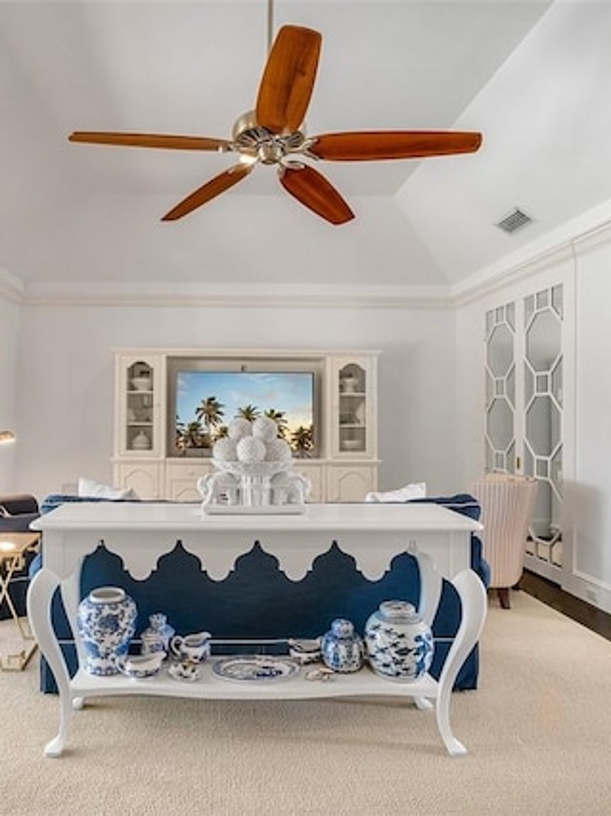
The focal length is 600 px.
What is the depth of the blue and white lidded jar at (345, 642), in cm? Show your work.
Edges: (343, 618), (343, 674)
Physical size ≈ 21.4 cm
Apparent size = 674 - 618 = 56 px
Depth = focal length * physical size / apparent size = 600 * 21.4 / 56 = 229.3 cm
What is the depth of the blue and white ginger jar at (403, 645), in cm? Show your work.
Edges: (398, 600), (399, 681)
Physical size ≈ 30.7 cm
Apparent size = sqrt((399 - 398)^2 + (681 - 600)^2) = 81 px
Depth = focal length * physical size / apparent size = 600 * 30.7 / 81 = 227.4 cm
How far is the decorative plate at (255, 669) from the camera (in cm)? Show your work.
Edges: (212, 669), (298, 669)
Physical size ≈ 33.0 cm
Apparent size = 298 - 212 = 86 px
Depth = focal length * physical size / apparent size = 600 * 33.0 / 86 = 230.2 cm
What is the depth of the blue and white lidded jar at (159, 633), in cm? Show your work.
Edges: (157, 613), (157, 653)
Physical size ≈ 15.8 cm
Apparent size = 653 - 613 = 40 px
Depth = focal length * physical size / apparent size = 600 * 15.8 / 40 = 237.0 cm
